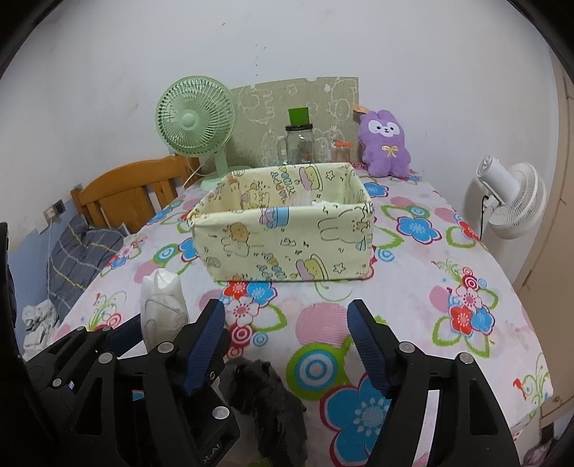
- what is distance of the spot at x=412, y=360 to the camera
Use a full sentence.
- In camera coordinates, the spot at x=412, y=360 has a depth of 62 millimeters.
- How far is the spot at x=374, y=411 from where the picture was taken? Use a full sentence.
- The distance between the lens and the spot at x=374, y=411 is 128 millimeters.
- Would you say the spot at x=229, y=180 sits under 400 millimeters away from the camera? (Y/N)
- Y
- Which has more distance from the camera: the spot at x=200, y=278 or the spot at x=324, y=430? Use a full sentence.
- Of the pair the spot at x=324, y=430 and the spot at x=200, y=278, the one farther out is the spot at x=200, y=278.
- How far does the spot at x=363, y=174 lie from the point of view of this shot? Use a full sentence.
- From the viewpoint of this photo, the spot at x=363, y=174 is 544 millimeters away.
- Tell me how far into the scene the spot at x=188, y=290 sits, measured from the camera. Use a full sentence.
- From the lens, the spot at x=188, y=290 is about 271 millimeters away.
